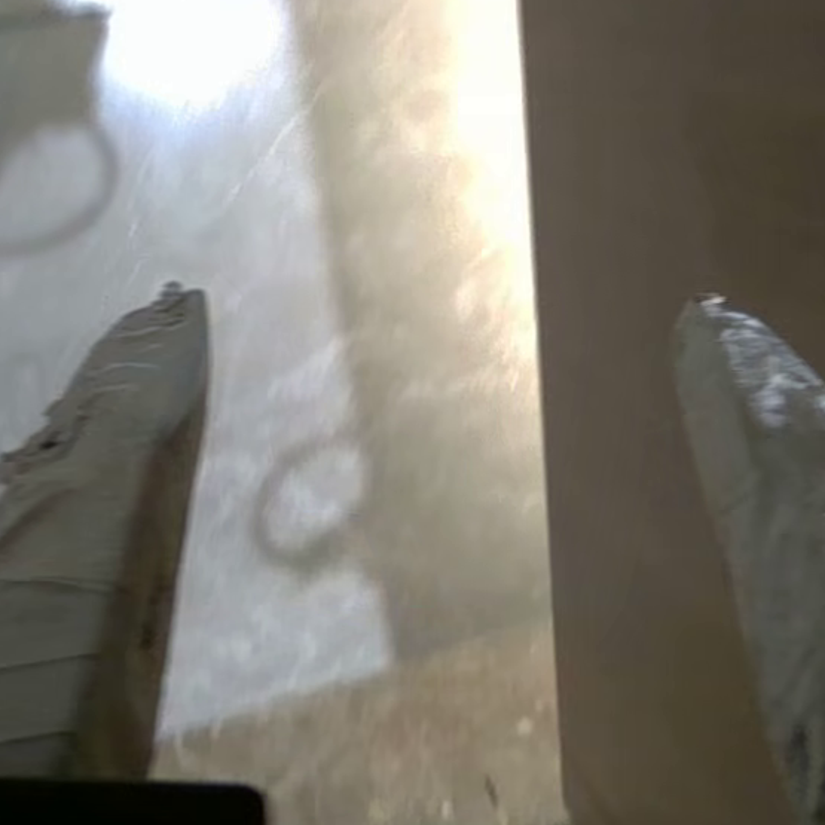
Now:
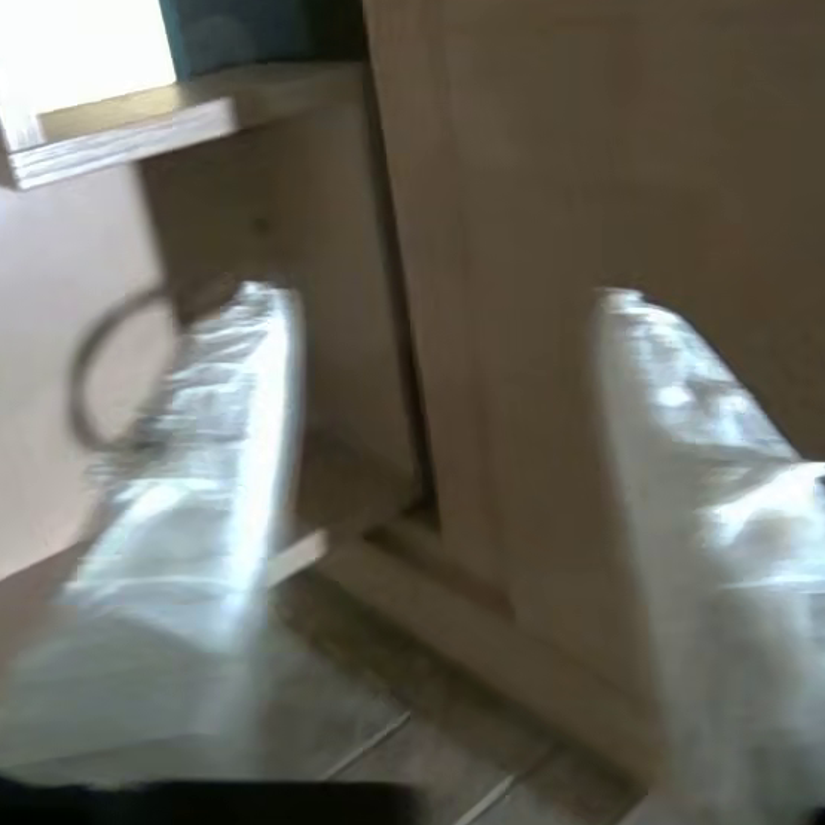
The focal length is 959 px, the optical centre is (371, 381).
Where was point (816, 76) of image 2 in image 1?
out of view
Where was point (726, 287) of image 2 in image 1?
out of view
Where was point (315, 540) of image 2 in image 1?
out of view
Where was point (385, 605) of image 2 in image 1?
out of view
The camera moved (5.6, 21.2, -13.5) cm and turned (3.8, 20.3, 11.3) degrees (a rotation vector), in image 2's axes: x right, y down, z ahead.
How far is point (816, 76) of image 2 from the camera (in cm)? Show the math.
In image 1: out of view, so can't triangulate
Estimated depth ≈ 28.8 cm
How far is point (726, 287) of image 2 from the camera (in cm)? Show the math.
In image 1: out of view, so can't triangulate
Estimated depth ≈ 34.3 cm
